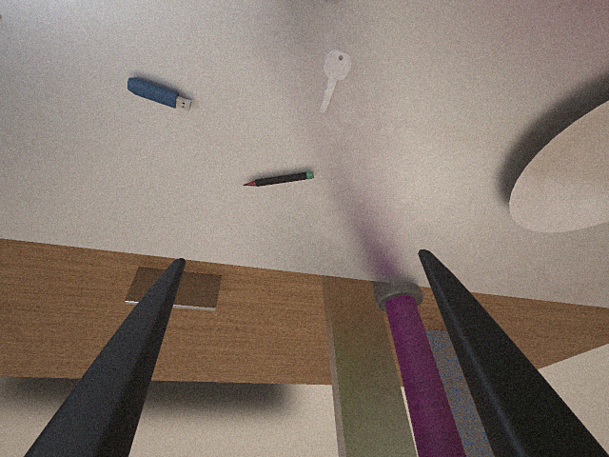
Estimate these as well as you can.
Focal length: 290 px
How far forward along the approach axis does the key sit relative to the gripper's fingertips? -> approximately 19.9 centimetres
What is the depth gap between the gripper fingertips and point (88, 188), along the approach direction only? -> approximately 20.7 centimetres
left shift needed to align gripper with the plug? -> yes
How much do the fingers need to go left or right to get in line with the pen? -> left: 1.8 centimetres
Point (378, 29): nearer than 50 centimetres to the end effector's fingertips? -> yes
distance left right from fingers to the key? -> right: 3.5 centimetres
